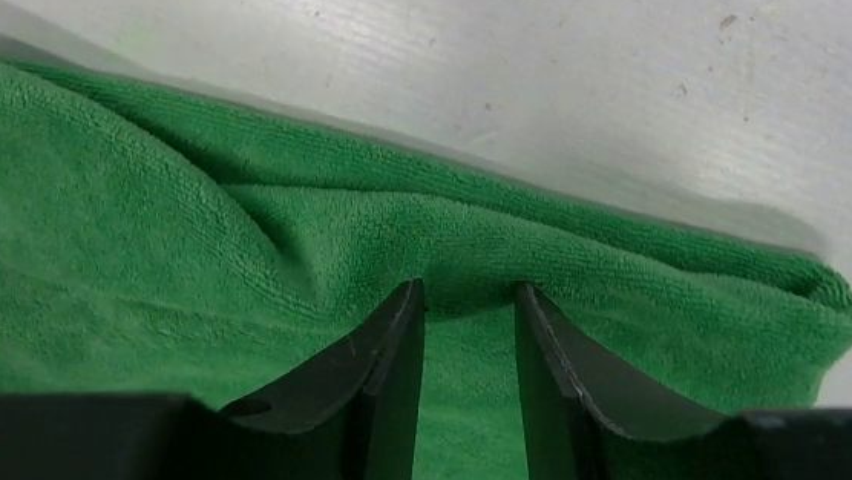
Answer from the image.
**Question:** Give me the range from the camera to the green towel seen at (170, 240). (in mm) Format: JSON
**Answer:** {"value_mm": 166}

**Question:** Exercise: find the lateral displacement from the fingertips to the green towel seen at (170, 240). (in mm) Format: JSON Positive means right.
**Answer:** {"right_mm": -82}

